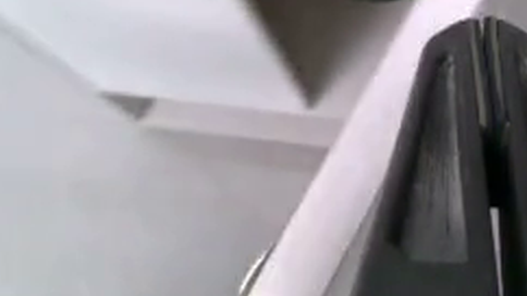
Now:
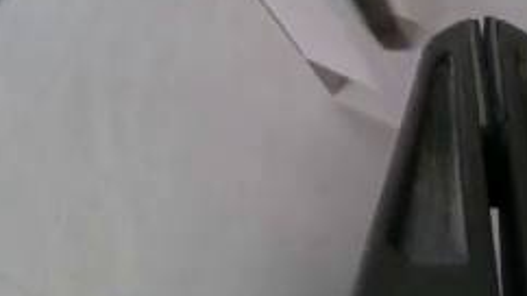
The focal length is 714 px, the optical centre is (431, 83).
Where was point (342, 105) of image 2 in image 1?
[154, 127]
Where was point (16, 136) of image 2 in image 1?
out of view
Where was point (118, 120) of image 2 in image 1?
out of view
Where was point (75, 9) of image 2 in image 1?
out of view
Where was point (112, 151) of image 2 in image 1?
out of view
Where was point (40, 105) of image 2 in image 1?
out of view
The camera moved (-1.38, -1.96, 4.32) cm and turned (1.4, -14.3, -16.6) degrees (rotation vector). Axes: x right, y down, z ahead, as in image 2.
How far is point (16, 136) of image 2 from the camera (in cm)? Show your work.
In image 1: out of view, so can't triangulate
Depth by eye ≈ 103.4 cm
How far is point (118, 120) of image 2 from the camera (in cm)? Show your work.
In image 1: out of view, so can't triangulate
Depth by eye ≈ 99.7 cm
